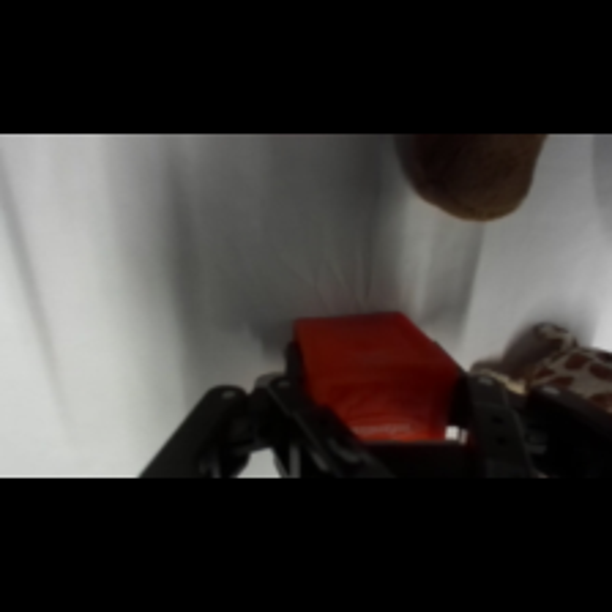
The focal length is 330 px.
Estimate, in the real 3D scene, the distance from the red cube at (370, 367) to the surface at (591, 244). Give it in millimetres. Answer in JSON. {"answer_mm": 136}
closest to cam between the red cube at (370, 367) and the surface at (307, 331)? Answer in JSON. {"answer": "red cube at (370, 367)"}
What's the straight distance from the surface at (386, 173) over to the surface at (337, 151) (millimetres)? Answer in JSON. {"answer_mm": 23}
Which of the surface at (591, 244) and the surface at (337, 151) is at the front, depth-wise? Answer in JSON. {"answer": "surface at (337, 151)"}
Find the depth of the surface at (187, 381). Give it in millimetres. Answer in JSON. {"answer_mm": 164}
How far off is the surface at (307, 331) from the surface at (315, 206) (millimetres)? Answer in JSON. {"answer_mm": 54}
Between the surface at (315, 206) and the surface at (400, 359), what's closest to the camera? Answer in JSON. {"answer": "surface at (400, 359)"}
